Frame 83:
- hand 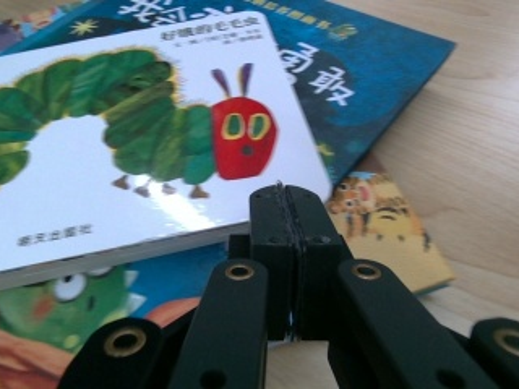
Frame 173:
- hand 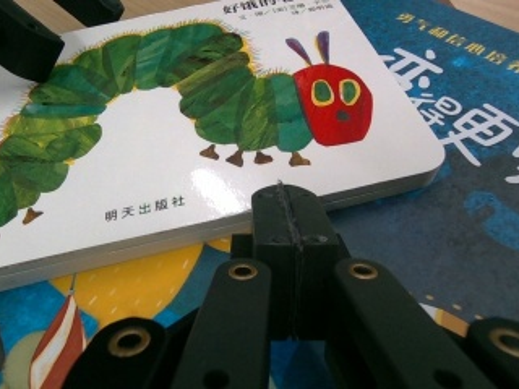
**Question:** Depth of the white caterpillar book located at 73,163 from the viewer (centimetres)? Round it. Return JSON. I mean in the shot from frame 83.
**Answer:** {"estimate_cm": 14}

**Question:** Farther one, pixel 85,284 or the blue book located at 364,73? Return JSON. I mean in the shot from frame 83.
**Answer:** {"estimate": "blue book located at 364,73"}

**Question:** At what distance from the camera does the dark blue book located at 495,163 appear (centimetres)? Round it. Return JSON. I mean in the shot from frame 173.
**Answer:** {"estimate_cm": 12}

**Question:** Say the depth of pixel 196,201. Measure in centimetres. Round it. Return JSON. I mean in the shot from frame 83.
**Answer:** {"estimate_cm": 13}

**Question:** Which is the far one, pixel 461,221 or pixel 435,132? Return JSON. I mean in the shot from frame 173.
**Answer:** {"estimate": "pixel 435,132"}

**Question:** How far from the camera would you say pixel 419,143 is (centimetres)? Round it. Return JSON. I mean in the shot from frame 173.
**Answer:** {"estimate_cm": 10}

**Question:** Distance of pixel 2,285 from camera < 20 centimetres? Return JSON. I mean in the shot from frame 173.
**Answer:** {"estimate": true}

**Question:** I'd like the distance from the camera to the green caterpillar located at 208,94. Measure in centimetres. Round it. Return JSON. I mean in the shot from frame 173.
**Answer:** {"estimate_cm": 13}

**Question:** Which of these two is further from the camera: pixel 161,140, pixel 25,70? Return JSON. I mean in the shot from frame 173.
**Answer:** {"estimate": "pixel 25,70"}

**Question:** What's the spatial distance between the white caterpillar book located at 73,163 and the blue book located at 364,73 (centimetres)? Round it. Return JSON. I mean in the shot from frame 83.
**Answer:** {"estimate_cm": 14}

